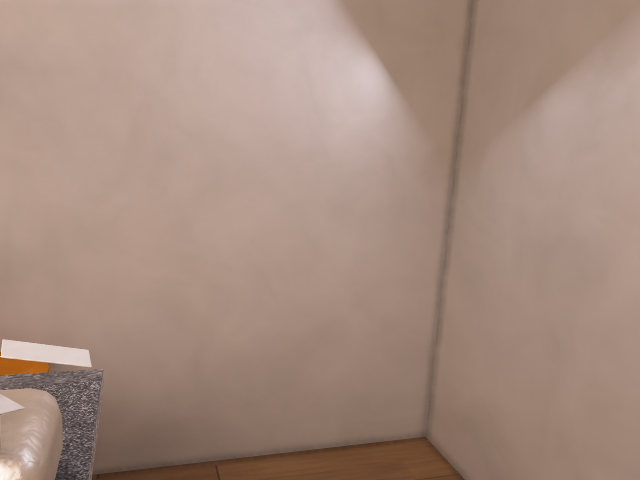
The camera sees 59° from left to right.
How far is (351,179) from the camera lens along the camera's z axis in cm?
221.4

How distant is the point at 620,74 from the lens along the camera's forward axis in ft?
5.049

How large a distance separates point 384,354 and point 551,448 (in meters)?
0.797

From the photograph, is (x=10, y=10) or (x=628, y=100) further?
(x=10, y=10)

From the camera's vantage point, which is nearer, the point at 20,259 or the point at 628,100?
the point at 628,100

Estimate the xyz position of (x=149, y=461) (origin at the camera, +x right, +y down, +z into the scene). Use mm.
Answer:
(-664, 862, 2187)

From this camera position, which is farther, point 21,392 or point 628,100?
point 628,100

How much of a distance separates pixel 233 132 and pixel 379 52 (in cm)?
64.1

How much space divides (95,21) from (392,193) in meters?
1.236

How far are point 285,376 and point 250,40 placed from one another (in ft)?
4.279

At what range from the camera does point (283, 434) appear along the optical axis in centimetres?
234.2

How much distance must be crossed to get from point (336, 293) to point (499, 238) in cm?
67.3

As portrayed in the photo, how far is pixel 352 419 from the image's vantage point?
2429mm

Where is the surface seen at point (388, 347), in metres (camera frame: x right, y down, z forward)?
(0.294, 0.462, 2.414)

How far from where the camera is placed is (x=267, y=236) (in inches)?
84.86

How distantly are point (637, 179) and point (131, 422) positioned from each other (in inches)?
74.38

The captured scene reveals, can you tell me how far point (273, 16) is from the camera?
200.5 centimetres

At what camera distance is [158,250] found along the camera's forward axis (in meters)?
2.041

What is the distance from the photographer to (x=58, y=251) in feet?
6.364

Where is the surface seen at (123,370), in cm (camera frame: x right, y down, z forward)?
(-73.0, 48.5, 208.8)

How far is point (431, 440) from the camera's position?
98.91 inches

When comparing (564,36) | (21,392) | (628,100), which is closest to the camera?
(21,392)

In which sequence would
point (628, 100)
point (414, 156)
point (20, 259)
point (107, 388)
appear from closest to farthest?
1. point (628, 100)
2. point (20, 259)
3. point (107, 388)
4. point (414, 156)
